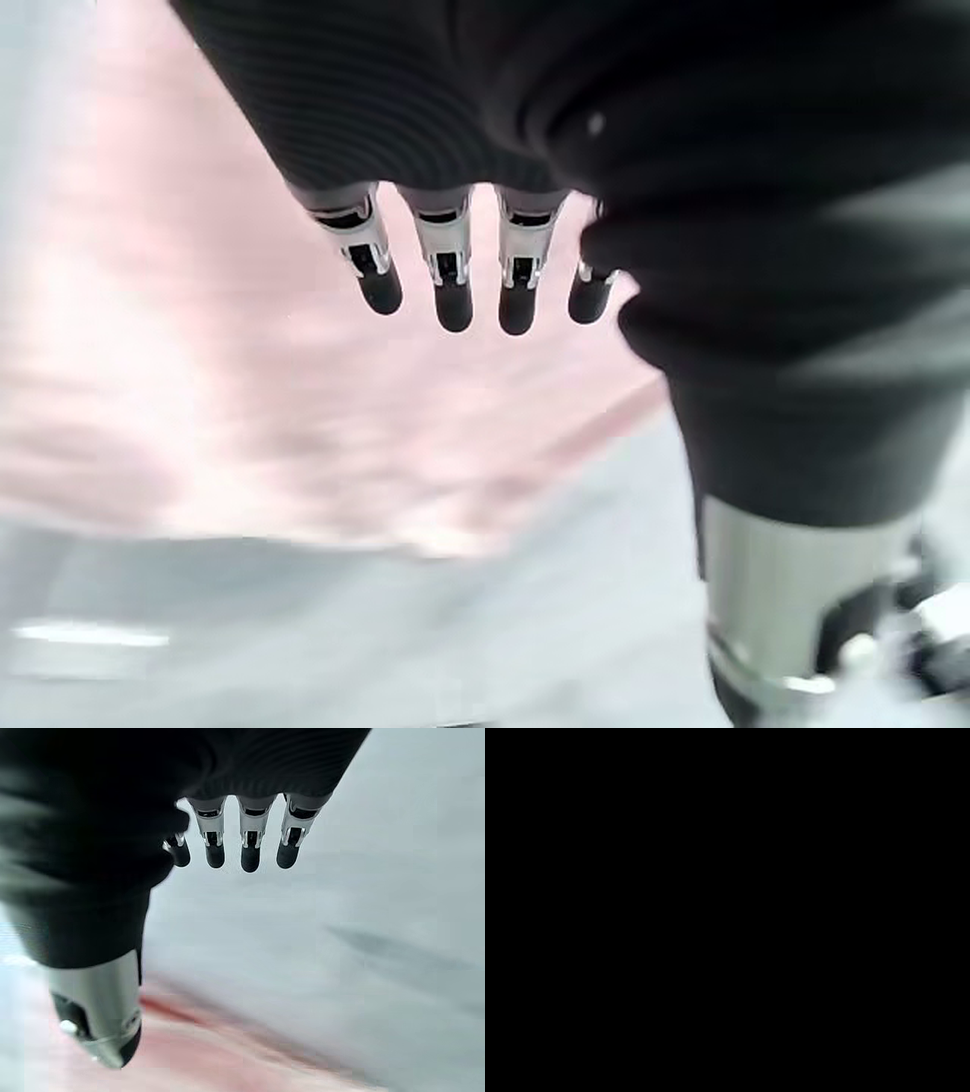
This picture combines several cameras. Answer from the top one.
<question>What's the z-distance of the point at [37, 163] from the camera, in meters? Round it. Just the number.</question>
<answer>0.22</answer>
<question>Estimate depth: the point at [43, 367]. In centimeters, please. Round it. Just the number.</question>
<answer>28</answer>
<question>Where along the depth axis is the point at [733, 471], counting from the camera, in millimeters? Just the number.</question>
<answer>74</answer>
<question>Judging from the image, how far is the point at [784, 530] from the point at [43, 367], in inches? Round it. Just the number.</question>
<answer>15</answer>
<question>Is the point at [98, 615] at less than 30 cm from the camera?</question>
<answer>no</answer>
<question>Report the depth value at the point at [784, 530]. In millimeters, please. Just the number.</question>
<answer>73</answer>
